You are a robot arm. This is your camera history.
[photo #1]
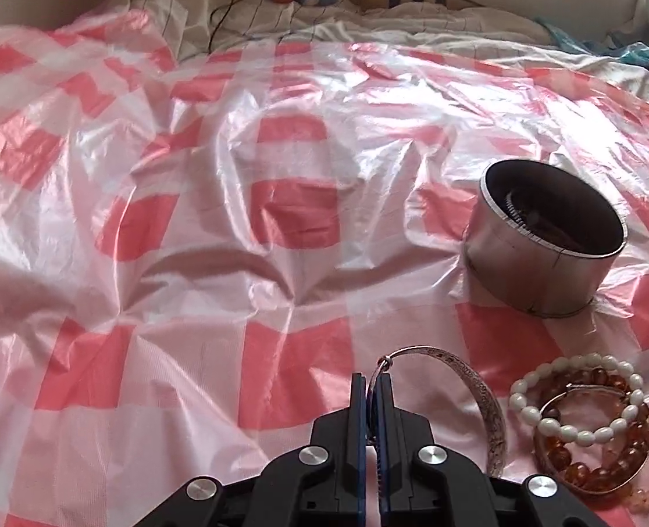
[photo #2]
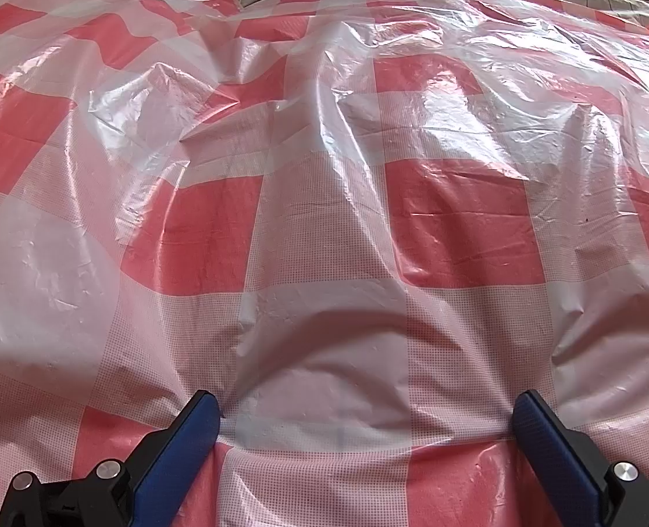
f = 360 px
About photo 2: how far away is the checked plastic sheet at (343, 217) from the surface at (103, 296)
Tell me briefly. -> 9.1 cm
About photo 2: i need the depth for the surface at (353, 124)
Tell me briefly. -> That's 15.2 cm.
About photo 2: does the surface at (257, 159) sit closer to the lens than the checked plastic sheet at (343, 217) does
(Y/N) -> N
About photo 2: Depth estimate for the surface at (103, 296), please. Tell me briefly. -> Approximately 10.9 cm.
